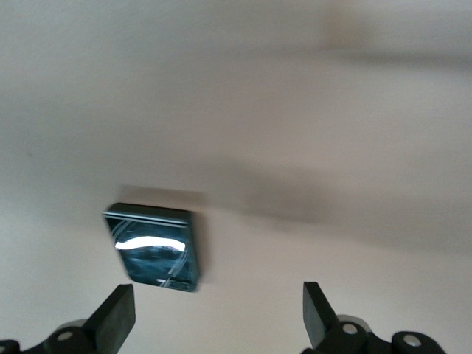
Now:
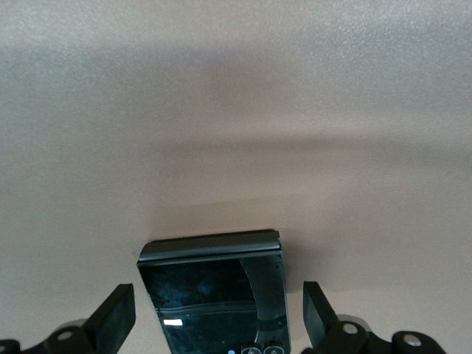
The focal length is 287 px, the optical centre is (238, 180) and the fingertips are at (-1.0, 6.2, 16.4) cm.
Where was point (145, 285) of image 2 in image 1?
[107, 229]
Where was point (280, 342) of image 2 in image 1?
[191, 282]
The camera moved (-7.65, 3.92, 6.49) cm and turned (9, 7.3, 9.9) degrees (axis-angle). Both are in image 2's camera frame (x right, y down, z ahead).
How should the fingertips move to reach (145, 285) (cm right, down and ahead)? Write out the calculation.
Match in image 1: (107, 229)
Lens distortion: small
With the camera's turn undone = (107, 229) rotated by (-9, -7.3, -9.9) degrees = (68, 311)
Disparity in x = 68 - 145 = -77 px
Pixels from centre = 68 - 238 = -170 px
Depth = (focal length * move right - pixels from centre * move ahead) / disparity = (287 * (-7.65) - (-170) * 6.49) / (-77) = (-2195.55 - (-1103.3)) / (-77) = -1092.25 / (-77) = 14.2 cm
Right of the camera = (x - centre x) * depth / focal length = (145 - 238) * 14.2 / 287 = -4.6 cm
Down from the camera = (y - centre y) * depth / focal length = (285 - 180) * 14.2 / 287 = 5.2 cm
From the fingertips = (right, down, depth) - fingertips = (-4.6, 5.2, 14.2) - (-1.0, 6.2, 16.4) = (-3.6, -1.0, -2.2) cm
If I closed now, would that point be between the fingertips? maybe
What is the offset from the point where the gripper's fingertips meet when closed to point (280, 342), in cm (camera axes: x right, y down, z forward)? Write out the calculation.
Match in image 1: (191, 282)
Lens distortion: small
With the camera's turn undone = (191, 282) rotated by (-9, -7.3, -9.9) degrees = (172, 351)
Disparity in x = 172 - 280 = -108 px
Pixels from centre = 172 - 238 = -66 px
Depth = (focal length * move right - pixels from centre * move ahead) / disparity = (287 * (-7.65) - (-66) * 6.49) / (-108) = (-2195.55 - (-428.34)) / (-108) = -1767.21 / (-108) = 16.4 cm
Right of the camera = (x - centre x) * depth / focal length = (280 - 238) * 16.4 / 287 = 2.4 cm
Down from the camera = (y - centre y) * depth / focal length = (342 - 180) * 16.4 / 287 = 9.3 cm
From the fingertips = (right, down, depth) - fingertips = (2.4, 9.3, 16.4) - (-1.0, 6.2, 16.4) = (3.4, 3.1, 0.0) cm
If I closed now, would that point be between the fingertips? no
